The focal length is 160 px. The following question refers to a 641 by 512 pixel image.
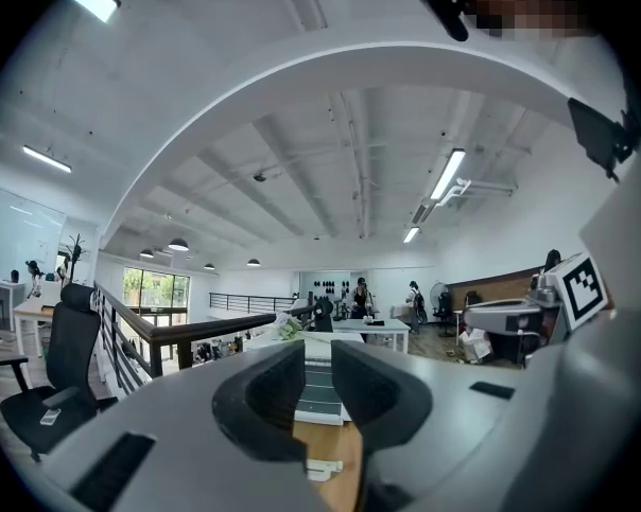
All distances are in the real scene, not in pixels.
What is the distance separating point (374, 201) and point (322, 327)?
3.764 meters

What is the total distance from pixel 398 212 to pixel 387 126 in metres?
2.892

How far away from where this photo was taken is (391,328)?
1.988 meters

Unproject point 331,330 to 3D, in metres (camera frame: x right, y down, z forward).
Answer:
(0.120, 0.780, 1.585)

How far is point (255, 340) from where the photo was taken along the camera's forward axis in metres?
0.528

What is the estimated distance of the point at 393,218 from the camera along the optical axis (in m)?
4.923

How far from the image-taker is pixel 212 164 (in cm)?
280.5

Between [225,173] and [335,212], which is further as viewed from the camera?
[335,212]

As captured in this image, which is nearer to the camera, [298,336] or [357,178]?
[298,336]

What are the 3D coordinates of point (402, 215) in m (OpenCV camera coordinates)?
(2.571, -1.272, 4.663)

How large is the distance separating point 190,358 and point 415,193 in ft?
15.364

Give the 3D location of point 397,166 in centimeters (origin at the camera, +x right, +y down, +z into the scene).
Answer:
(154.3, -179.2, 282.9)

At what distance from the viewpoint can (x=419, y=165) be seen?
8.785 feet

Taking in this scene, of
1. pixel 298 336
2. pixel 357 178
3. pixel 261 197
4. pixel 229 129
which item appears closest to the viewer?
pixel 298 336

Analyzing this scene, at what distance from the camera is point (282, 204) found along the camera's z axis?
479.5 centimetres

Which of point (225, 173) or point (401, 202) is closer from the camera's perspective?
point (225, 173)

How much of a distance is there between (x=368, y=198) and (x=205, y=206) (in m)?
4.752

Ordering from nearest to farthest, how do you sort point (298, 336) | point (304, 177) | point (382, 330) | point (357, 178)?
1. point (298, 336)
2. point (382, 330)
3. point (357, 178)
4. point (304, 177)

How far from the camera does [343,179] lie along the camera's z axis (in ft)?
11.547

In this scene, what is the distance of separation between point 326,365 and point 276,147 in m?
3.189

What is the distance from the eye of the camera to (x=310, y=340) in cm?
57.6

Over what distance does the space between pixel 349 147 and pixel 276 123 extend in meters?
1.255

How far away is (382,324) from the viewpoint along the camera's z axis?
2270mm
